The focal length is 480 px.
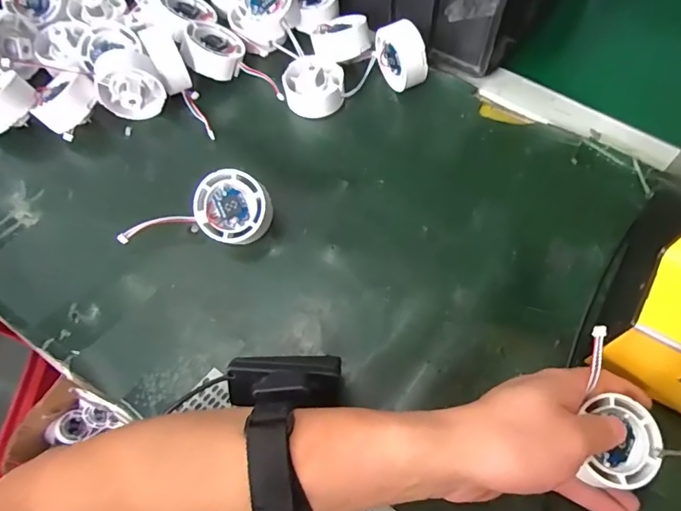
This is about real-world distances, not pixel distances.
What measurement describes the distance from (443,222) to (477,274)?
5.5 centimetres

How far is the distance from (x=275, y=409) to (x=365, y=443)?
5.7cm

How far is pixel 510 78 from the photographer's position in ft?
1.547

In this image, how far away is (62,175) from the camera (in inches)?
17.44

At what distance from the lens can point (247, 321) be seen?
36.1cm

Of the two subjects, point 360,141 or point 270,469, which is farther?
point 360,141

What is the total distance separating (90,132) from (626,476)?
500 millimetres

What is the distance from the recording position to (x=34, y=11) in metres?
0.499

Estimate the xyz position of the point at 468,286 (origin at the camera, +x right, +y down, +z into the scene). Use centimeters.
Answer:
(10.0, 2.4, 36.8)

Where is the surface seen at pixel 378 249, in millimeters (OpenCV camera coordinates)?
(32, -4, 390)

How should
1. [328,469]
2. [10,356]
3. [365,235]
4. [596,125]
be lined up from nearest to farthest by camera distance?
[328,469]
[365,235]
[596,125]
[10,356]

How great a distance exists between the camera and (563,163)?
422mm

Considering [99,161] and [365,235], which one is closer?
[365,235]

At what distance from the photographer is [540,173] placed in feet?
1.381

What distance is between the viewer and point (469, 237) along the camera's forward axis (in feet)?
1.293

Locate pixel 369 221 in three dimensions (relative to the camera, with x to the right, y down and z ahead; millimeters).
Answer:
(25, -28, 405)

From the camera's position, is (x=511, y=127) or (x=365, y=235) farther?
(x=511, y=127)

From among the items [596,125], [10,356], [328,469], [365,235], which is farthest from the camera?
[10,356]

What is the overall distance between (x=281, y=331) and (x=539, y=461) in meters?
0.198

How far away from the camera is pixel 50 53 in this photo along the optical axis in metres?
0.481

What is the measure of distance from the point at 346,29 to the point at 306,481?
396 mm

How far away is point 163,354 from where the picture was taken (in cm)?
34.8

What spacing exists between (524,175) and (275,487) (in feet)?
1.075
